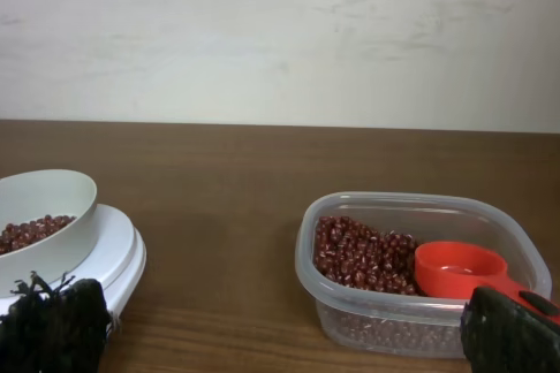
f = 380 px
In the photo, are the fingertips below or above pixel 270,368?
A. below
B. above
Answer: B
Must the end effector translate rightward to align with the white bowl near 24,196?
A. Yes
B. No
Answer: B
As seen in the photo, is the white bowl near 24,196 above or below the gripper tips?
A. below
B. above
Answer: B
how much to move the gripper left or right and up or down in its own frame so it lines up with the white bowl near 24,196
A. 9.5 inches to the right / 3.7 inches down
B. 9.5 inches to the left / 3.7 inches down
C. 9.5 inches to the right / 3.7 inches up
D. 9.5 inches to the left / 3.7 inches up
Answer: B
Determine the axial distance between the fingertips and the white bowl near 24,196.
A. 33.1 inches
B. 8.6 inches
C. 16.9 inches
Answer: B
